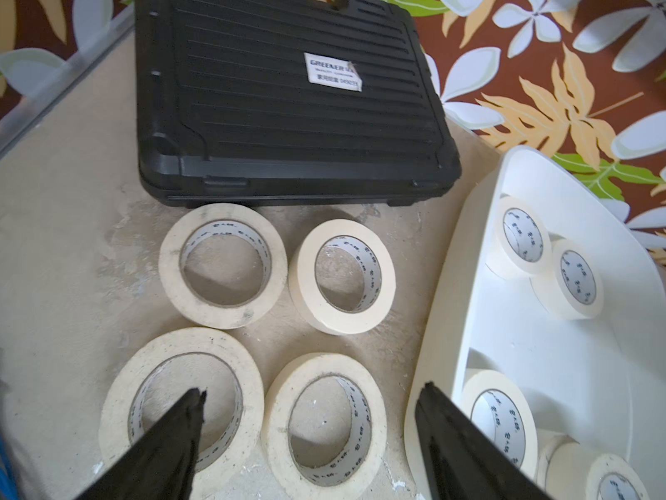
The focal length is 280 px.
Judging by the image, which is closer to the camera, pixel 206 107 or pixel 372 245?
pixel 206 107

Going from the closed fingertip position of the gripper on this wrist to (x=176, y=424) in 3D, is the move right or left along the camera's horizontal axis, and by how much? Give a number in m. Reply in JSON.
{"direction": "left", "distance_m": 0.037}

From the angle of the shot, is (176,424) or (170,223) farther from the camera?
(170,223)

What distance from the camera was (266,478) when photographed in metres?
0.251

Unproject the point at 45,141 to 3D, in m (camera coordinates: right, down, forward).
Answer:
(-0.275, -0.097, 0.248)

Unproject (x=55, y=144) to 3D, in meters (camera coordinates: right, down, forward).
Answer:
(-0.267, -0.095, 0.251)

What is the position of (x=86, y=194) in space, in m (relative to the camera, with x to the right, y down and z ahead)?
(-0.234, -0.050, 0.251)

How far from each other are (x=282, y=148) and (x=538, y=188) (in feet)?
1.362

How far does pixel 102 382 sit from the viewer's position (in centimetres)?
22.1

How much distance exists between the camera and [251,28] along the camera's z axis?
289mm

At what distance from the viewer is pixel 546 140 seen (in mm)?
543

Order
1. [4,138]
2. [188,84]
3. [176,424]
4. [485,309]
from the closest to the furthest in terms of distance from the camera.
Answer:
[176,424]
[188,84]
[4,138]
[485,309]

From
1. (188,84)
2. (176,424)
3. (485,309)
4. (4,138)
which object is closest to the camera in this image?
(176,424)

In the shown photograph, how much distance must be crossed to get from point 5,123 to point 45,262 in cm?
17.6

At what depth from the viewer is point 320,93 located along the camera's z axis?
303mm

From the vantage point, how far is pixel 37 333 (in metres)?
0.212

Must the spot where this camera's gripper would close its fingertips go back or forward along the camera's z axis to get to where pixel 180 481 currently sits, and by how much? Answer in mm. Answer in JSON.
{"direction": "back", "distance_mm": 17}

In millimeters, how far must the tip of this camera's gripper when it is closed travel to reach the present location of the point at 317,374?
172

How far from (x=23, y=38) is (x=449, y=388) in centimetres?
51.5

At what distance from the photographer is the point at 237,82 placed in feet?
0.863

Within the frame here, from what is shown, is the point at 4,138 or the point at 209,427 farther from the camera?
the point at 4,138

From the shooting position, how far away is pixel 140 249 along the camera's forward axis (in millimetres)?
257

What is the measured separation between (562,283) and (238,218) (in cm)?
47.1

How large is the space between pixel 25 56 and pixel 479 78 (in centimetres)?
61.2

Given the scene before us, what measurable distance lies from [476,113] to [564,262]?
0.935 feet

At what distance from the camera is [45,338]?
213 millimetres

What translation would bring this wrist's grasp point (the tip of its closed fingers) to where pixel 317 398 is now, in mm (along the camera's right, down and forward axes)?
(-11, 93, 191)
